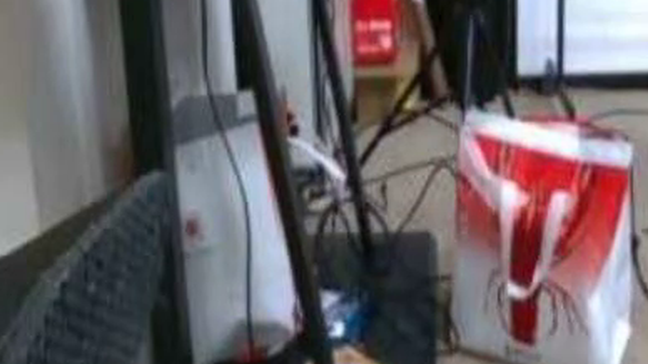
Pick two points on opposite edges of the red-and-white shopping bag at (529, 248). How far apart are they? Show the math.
Actual size ≈ 28.6 cm
Opposite edges: (456, 246), (630, 252)
Apparent size = sqrt((630 - 456)^2 + (252 - 246)^2) = 174 px
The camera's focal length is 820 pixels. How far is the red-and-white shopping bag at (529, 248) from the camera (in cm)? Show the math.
Distance from the camera = focal length * actual size / apparent size = 820 * 28.6 / 174 = 134.8 cm
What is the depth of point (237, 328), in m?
1.143
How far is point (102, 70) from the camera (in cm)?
103.2
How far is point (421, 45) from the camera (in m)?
2.724
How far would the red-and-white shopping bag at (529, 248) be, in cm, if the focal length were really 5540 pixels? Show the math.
Distance from the camera = focal length * actual size / apparent size = 5540 * 28.6 / 174 = 910.6 cm
